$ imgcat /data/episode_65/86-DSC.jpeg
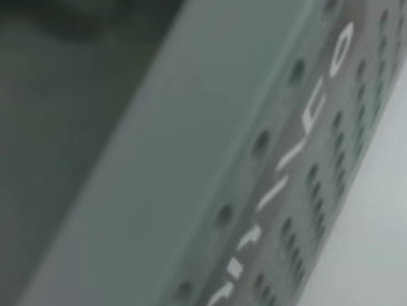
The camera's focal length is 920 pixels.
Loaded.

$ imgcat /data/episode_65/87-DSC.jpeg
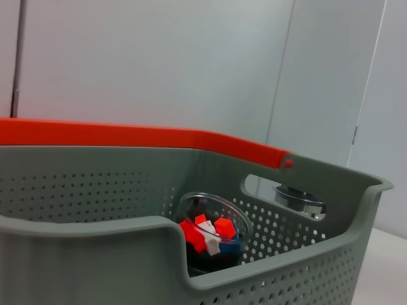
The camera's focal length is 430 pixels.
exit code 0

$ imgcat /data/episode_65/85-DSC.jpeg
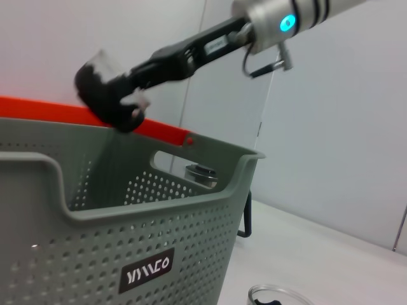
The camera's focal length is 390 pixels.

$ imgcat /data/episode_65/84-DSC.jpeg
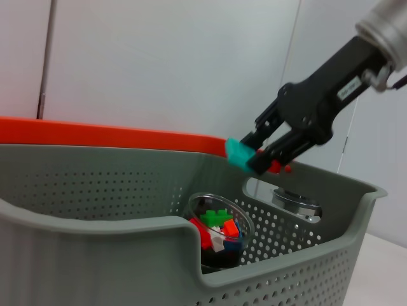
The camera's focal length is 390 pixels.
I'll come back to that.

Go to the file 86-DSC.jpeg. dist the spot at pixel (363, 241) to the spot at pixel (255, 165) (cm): 12.3
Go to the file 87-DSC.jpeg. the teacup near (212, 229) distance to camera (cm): 39.5
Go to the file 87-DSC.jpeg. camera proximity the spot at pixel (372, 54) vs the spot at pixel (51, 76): spot at pixel (51, 76)
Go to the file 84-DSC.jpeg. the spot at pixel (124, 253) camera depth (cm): 16.5
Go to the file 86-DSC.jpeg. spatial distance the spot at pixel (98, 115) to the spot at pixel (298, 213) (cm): 10.4
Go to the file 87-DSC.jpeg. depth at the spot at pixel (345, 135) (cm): 94.6
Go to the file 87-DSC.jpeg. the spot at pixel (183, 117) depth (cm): 54.9
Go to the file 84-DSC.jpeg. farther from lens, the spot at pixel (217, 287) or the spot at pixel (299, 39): spot at pixel (299, 39)
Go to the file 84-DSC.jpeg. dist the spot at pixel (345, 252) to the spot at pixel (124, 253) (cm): 23.7
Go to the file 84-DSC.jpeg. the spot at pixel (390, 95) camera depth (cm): 89.7
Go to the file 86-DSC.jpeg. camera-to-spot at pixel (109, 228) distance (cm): 7.2
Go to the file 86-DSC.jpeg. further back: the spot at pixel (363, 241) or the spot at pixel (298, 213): spot at pixel (363, 241)
